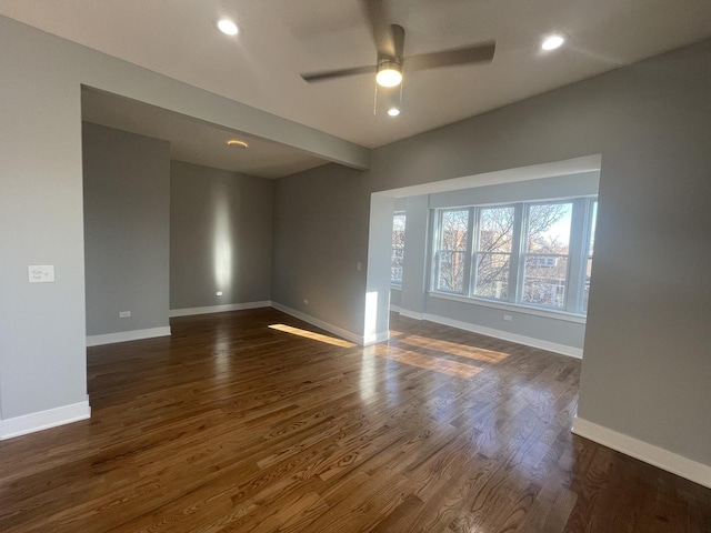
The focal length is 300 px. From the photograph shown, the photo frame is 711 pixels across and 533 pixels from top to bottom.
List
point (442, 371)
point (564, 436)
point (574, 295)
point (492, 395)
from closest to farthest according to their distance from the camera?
1. point (564, 436)
2. point (492, 395)
3. point (442, 371)
4. point (574, 295)

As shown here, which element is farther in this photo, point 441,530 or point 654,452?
point 654,452

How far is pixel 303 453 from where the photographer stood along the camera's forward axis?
2090 mm

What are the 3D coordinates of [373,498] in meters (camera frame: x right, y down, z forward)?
(0.11, 1.34, 1.74)

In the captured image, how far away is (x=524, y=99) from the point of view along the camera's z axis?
275 centimetres

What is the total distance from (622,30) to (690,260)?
1.55m

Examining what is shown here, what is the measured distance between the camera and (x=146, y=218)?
4.31 m

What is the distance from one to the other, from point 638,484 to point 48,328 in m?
4.21

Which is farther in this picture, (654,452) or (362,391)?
(362,391)

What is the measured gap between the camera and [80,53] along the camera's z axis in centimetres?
223

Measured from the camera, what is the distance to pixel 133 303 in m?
4.26

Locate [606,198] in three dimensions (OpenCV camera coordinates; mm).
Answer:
(1963, -535, 2363)

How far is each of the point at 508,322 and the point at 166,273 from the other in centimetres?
548

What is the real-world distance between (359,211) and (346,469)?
3367 millimetres

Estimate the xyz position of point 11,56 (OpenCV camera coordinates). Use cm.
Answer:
(-229, -140, 201)

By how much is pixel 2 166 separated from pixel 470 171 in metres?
3.78

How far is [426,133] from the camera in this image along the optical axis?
361cm

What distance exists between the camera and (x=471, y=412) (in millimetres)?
2707

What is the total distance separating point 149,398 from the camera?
8.99 feet

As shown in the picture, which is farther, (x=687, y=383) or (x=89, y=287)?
(x=89, y=287)

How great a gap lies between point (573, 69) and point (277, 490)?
140 inches

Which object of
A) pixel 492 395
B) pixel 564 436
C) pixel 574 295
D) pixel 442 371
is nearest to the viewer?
pixel 564 436

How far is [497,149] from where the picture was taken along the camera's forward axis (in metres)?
2.96
